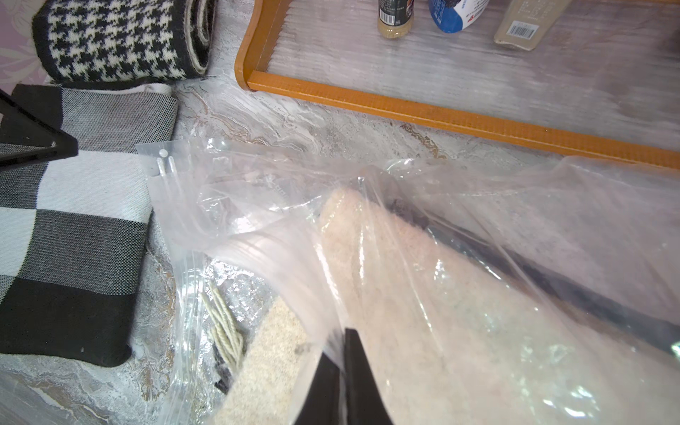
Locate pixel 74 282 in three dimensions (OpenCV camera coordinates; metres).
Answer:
(-0.308, 0.079, 0.277)

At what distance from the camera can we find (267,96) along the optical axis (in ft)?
1.001

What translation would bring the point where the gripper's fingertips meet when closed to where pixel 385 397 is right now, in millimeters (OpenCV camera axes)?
(34, 81, 84)

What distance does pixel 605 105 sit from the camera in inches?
9.51

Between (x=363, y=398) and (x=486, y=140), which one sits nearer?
(x=363, y=398)

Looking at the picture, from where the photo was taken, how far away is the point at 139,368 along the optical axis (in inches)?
10.51

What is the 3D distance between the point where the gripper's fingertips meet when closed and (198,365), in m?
0.245

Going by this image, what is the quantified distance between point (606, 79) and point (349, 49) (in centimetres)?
27.5

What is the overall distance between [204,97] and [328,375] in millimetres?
360

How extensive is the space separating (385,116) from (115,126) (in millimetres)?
357

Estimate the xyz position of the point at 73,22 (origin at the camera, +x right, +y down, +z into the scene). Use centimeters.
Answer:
(-34.7, -22.8, 31.1)

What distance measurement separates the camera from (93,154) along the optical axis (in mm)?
316

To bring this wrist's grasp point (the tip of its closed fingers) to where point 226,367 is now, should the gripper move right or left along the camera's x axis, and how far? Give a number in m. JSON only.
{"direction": "left", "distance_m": 0.119}

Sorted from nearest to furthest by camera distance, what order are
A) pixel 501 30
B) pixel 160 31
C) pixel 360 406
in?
pixel 360 406, pixel 501 30, pixel 160 31

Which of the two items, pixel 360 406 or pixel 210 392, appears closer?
pixel 360 406

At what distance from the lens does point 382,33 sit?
0.276 metres

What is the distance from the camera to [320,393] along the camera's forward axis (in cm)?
6.4

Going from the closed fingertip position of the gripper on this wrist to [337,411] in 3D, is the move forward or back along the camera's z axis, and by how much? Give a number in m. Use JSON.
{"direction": "back", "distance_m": 0.029}

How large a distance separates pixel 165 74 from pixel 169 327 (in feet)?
0.965

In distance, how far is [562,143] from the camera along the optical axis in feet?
0.732

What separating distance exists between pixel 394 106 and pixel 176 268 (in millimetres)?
302

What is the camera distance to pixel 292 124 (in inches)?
11.49

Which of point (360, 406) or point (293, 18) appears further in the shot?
point (293, 18)

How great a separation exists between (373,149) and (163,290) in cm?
29.0

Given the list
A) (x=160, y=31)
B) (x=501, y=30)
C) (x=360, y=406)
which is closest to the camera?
(x=360, y=406)

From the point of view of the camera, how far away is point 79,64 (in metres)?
0.312

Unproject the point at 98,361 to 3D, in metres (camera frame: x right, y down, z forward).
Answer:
(-0.267, 0.157, 0.265)
